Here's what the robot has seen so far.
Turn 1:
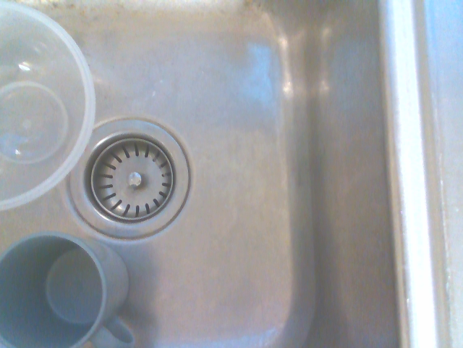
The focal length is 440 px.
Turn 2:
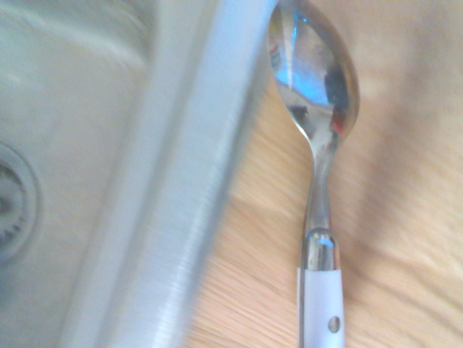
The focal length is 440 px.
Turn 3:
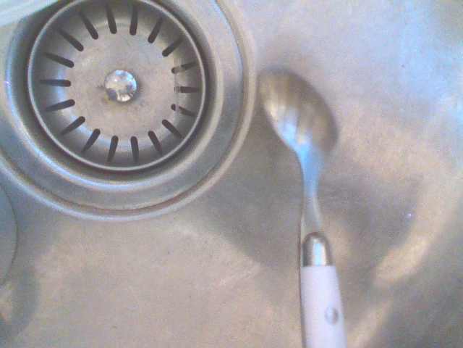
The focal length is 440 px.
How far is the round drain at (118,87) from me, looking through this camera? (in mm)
195 millimeters
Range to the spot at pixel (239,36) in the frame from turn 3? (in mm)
195 millimeters
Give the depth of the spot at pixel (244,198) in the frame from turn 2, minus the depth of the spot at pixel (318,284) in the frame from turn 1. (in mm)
-216 millimeters
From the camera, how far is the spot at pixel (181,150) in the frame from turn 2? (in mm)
166 millimeters
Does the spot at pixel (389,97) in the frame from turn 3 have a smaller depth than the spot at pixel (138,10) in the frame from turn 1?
yes
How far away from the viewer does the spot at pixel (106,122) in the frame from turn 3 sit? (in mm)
198 millimeters
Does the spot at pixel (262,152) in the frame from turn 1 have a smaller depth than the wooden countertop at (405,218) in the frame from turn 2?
no
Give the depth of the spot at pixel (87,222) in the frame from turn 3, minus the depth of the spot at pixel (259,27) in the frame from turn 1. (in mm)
-205 millimeters
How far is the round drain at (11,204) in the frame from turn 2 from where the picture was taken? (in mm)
381 millimeters
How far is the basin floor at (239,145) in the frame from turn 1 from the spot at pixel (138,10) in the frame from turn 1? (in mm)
158 millimeters
